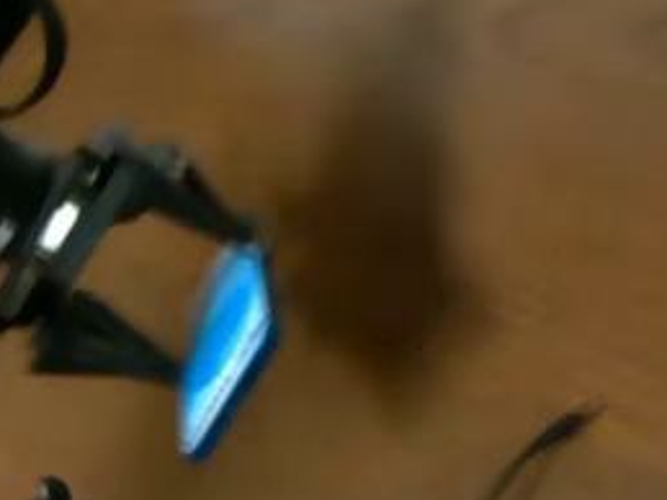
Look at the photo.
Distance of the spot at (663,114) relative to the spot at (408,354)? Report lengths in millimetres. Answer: 199 mm.
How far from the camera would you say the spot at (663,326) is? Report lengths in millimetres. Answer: 389 mm.
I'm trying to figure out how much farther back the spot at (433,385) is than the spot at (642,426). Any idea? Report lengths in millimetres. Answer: 83 mm.
